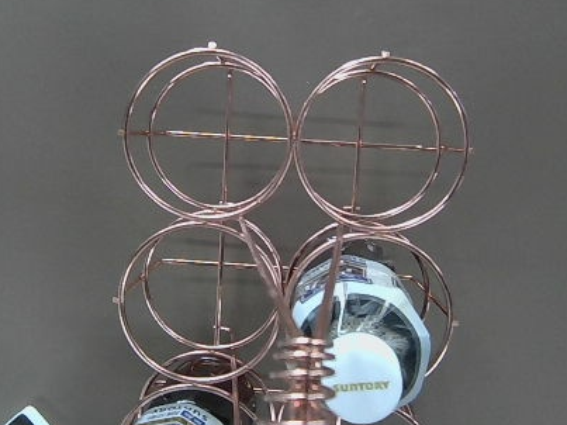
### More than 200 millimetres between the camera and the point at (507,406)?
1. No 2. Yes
2.

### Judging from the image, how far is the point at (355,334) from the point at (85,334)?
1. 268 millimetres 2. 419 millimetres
1.

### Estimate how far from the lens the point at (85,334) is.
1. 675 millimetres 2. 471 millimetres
2.

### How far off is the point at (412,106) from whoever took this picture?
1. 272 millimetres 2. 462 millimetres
2.

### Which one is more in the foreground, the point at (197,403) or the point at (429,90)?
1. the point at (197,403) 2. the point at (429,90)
1.

